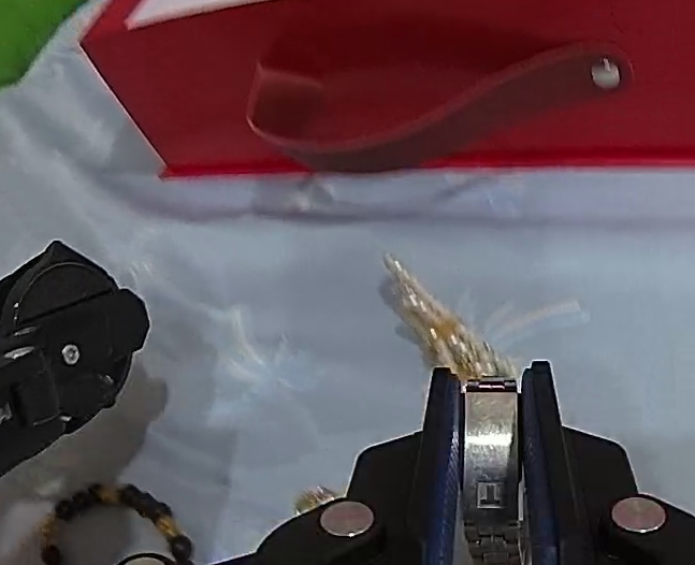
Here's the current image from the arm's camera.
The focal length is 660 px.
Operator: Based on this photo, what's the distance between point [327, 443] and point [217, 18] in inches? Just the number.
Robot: 6.3
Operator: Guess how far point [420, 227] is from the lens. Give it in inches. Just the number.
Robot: 10.0
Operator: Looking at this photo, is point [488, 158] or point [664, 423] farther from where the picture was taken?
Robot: point [488, 158]
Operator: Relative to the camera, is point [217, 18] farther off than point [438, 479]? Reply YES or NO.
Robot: YES
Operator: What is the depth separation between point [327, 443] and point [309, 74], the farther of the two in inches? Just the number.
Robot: 1.6
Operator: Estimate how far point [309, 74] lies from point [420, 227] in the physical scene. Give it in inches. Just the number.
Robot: 2.9
